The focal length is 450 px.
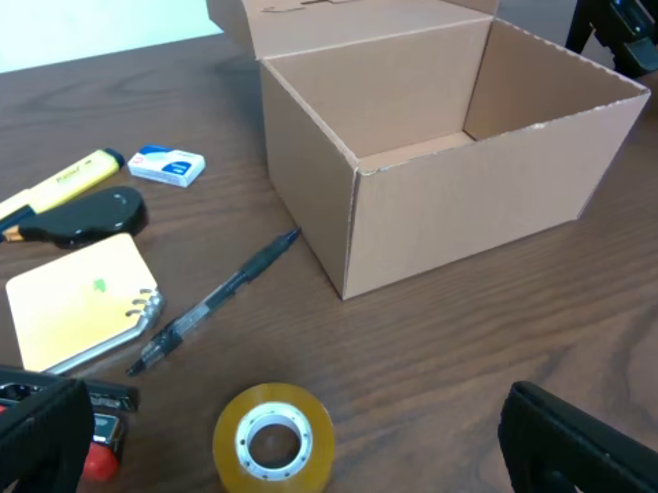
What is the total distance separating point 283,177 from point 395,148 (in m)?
0.12

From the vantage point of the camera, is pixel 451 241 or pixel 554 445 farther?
pixel 451 241

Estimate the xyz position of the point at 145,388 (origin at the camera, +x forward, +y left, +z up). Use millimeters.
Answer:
(232, 99, -77)

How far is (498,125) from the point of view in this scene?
1.224 ft

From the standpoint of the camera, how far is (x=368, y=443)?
0.22 m

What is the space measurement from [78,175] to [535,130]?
318 millimetres

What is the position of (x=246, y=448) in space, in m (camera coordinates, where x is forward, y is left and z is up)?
(0.197, 0.037, -0.091)

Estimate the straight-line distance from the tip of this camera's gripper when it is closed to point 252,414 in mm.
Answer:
125

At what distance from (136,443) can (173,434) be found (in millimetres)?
18

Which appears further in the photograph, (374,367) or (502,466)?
(374,367)

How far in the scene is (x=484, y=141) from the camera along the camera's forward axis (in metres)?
0.23

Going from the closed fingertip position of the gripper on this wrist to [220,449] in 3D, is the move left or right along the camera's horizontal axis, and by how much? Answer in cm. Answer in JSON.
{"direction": "left", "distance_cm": 4.0}

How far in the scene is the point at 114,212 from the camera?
0.986ft

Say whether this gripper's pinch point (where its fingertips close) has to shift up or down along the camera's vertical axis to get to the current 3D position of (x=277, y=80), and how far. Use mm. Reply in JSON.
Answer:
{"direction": "up", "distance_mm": 135}

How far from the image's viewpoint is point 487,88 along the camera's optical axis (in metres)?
0.37

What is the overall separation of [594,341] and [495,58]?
0.729 feet

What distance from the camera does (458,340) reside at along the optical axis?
264mm

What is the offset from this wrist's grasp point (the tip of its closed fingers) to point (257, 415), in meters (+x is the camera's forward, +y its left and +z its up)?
(0.113, 0.026, -0.046)

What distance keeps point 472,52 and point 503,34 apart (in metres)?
0.03

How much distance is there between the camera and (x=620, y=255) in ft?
1.04

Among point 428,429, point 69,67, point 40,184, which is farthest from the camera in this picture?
point 69,67

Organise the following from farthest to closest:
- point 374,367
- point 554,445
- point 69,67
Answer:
point 69,67
point 374,367
point 554,445

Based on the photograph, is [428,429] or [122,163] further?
[122,163]

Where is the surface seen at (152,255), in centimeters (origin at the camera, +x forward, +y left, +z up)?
(29.8, 12.2, -0.6)

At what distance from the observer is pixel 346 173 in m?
0.22

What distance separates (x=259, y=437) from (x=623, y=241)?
0.28 metres

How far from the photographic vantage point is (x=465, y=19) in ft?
1.13
